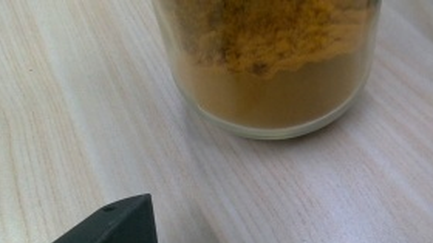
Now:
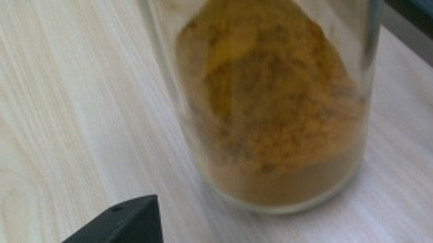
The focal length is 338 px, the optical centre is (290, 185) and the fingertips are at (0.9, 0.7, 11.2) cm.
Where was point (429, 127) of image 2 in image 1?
out of view
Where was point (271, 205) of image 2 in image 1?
[261, 126]
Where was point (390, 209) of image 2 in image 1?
[396, 143]
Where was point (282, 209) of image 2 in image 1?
[273, 134]
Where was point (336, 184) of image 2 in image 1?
[336, 107]
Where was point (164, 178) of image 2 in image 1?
[141, 106]
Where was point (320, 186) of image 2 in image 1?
[319, 102]
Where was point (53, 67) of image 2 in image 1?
out of view
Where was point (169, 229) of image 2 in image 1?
[143, 158]
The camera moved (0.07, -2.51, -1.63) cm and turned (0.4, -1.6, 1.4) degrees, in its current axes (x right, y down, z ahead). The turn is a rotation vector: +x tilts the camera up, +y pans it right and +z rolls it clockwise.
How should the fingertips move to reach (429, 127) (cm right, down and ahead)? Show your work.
Match in image 1: out of view, so can't triangulate
Depth by eye ≈ 15.5 cm
Right of the camera = (x - centre x) * depth / focal length = (429 - 290) * 15.5 / 338 = 6.4 cm
Down from the camera = (y - centre y) * depth / focal length = (127 - 185) * 15.5 / 338 = -2.7 cm
From the fingertips = (right, down, depth) - fingertips = (6.4, -2.7, 15.5) - (0.9, 0.7, 11.2) = (5.5, -3.4, 4.3) cm
Between the fingers? no
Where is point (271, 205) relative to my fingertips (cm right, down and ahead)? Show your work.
Match in image 1: (261, 126)
Lens distortion: small
Without the rotation = (261, 126) rotated by (-0.4, 1.6, -1.4) degrees = (269, 129)
Shift in y = 129 - 205 = -76 px
Pixels from centre = 129 - 185 = -56 px
Depth = (focal length * move down - pixels from centre * move ahead) / shift = (338 * (-2.51) - (-56) * (-1.63)) / (-76) = (-848.38 - 91.28) / (-76) = -939.66 / (-76) = 12.4 cm
Right of the camera = (x - centre x) * depth / focal length = (271 - 290) * 12.4 / 338 = -0.7 cm
Down from the camera = (y - centre y) * depth / focal length = (205 - 185) * 12.4 / 338 = 0.7 cm
From the fingertips = (right, down, depth) - fingertips = (-0.7, 0.7, 12.4) - (0.9, 0.7, 11.2) = (-1.6, 0.0, 1.2) cm
Between the fingers? maybe
